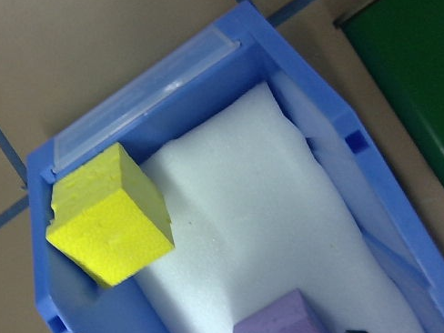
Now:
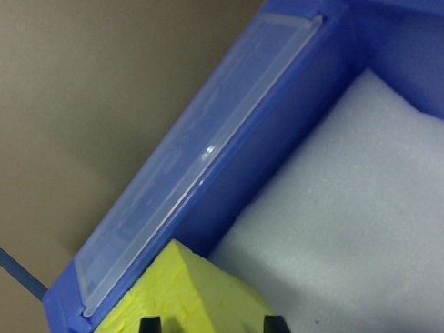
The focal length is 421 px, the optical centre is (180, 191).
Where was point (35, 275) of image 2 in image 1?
[14, 147]
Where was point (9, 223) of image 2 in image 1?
[6, 105]
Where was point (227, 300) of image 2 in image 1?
[138, 186]
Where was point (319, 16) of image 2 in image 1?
[238, 42]
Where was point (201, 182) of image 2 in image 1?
[146, 114]
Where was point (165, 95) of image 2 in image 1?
[141, 52]
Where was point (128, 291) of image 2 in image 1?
[83, 165]
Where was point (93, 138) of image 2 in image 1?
[83, 65]
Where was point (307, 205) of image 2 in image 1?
[206, 152]
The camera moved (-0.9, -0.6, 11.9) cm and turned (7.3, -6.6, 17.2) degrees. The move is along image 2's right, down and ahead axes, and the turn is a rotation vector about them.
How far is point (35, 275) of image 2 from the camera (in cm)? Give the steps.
In image 1: (14, 147)
Lens distortion: small
Without the rotation = (14, 147) rotated by (-7.3, 6.6, -17.2) degrees = (69, 243)
Parallax in x = 69 − 35 = 34 px
Pixels from centre = 69 − 180 = -111 px
Depth = (focal length × move right − pixels from centre × move ahead) ÷ parallax = (421 × (-0.9) − (-111) × 11.9) ÷ 34 = (-378.9 − (-1320.9)) ÷ 34 = 942 ÷ 34 = 27.7 cm
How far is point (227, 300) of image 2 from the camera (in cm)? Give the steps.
In image 1: (138, 186)
Lens distortion: small
Without the rotation = (138, 186) rotated by (-7.3, 6.6, -17.2) degrees = (194, 244)
Parallax in y = 244 − 300 = -56 px
Pixels from centre = 244 − 191 = 53 px
Depth = (focal length × move down − pixels from centre × move ahead) ÷ parallax = (421 × (-0.6) − 53 × 11.9) ÷ (-56) = (-252.6 − 630.7) ÷ (-56) = -883.3 ÷ (-56) = 15.8 cm
